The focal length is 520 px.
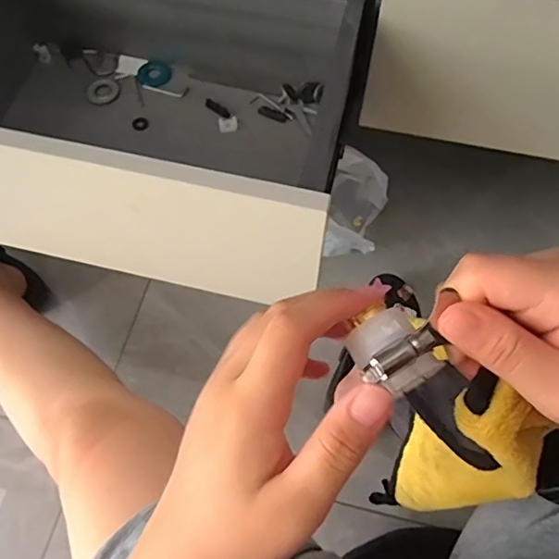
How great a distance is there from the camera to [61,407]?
56.2 cm

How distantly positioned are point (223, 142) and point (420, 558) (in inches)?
22.17

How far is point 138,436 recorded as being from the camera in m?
0.521

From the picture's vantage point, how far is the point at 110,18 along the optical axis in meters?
0.676

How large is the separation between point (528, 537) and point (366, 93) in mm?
516

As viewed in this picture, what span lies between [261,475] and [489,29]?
0.547m

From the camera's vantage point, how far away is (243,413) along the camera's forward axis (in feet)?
0.636

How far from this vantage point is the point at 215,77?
0.715m

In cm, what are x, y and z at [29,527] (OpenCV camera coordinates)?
(-34.0, 33.6, 70.7)

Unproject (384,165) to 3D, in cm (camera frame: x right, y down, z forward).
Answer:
(18.9, -20.6, 93.7)

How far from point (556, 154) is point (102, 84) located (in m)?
0.601

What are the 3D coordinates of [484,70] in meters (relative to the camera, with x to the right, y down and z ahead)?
(0.236, -0.241, 0.601)

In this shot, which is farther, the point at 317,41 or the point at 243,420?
the point at 317,41

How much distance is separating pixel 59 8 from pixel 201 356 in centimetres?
51.6

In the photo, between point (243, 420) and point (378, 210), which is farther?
point (378, 210)

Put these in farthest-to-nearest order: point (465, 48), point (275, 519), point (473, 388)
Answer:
point (465, 48) > point (473, 388) > point (275, 519)

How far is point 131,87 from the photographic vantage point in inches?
27.25

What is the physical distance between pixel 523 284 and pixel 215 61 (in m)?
0.611

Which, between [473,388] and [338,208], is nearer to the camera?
[473,388]

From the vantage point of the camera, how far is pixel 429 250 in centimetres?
90.2

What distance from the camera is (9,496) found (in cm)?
72.0

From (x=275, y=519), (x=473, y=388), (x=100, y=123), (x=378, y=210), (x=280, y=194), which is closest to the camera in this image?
(x=275, y=519)

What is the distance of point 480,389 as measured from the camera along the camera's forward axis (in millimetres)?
204
